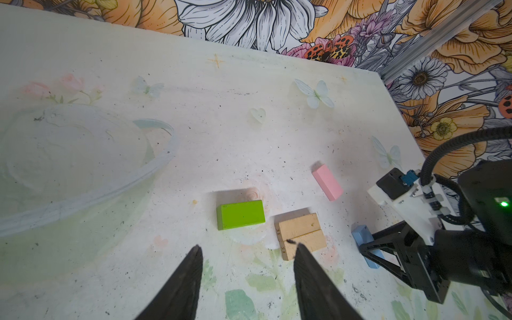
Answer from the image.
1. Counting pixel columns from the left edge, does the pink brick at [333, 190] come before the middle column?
no
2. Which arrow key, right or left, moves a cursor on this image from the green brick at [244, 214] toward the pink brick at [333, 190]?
right
